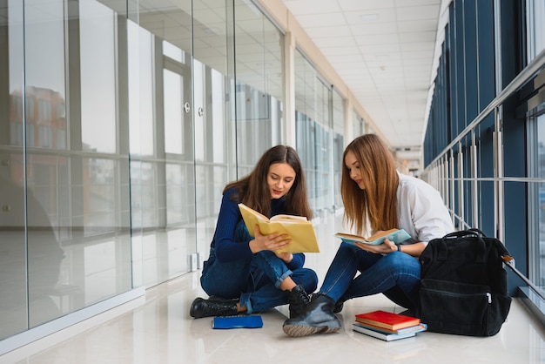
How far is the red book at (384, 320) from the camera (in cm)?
231.6
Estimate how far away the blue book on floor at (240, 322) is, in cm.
253.5
